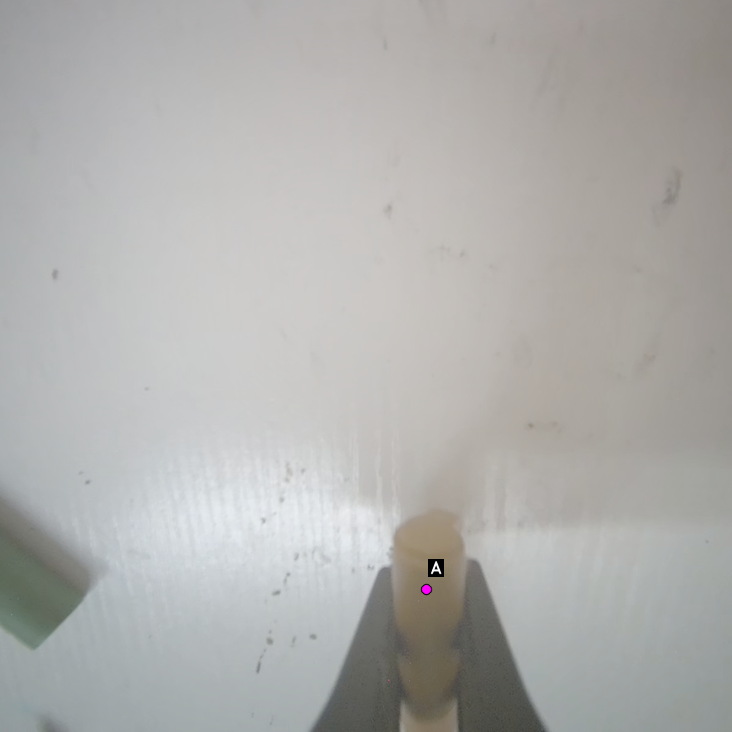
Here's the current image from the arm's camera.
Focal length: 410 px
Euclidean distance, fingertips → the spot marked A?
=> 0.7 inches.
